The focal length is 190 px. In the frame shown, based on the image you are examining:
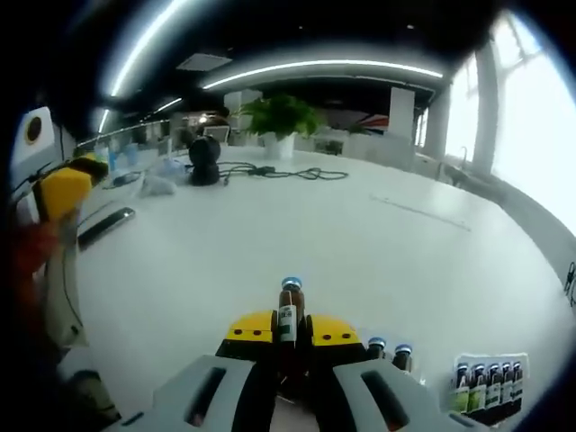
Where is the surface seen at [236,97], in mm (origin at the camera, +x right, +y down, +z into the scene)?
(-1837, -3727, 4663)

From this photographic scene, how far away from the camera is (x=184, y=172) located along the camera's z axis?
20.97 inches

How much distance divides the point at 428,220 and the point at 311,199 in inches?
10.97

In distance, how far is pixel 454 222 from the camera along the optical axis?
13.96 inches

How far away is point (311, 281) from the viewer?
0.669ft

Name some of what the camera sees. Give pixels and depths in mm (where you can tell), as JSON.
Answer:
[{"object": "potted plant", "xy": [282, 120], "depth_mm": 713}, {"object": "white table", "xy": [270, 234], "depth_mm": 286}, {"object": "box", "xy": [490, 389]}, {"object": "small brown medicine bottle", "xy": [289, 310], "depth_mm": 100}]

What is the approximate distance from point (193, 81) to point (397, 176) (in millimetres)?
5831

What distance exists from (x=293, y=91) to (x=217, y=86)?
2378mm

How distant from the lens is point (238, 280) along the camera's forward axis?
0.20 metres

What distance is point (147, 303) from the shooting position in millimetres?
145

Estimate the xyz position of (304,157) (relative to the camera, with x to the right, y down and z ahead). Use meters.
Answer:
(0.039, -0.314, 0.915)

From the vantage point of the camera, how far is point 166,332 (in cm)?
12.3

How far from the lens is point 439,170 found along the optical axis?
2002 mm

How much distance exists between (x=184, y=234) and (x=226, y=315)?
17.8 cm

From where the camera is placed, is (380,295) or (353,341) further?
(380,295)

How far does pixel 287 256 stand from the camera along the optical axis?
243mm

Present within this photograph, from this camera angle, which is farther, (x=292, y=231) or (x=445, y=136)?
(x=445, y=136)

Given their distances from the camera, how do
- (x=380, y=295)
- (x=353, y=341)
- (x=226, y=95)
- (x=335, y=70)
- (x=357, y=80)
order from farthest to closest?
(x=226, y=95), (x=357, y=80), (x=335, y=70), (x=380, y=295), (x=353, y=341)
